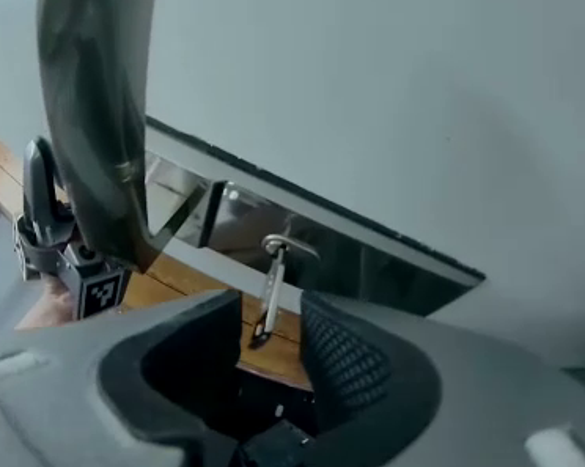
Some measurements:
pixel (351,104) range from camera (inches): 3.0
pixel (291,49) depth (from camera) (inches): 2.6
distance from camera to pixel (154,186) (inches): 4.5
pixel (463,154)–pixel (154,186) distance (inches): 5.8
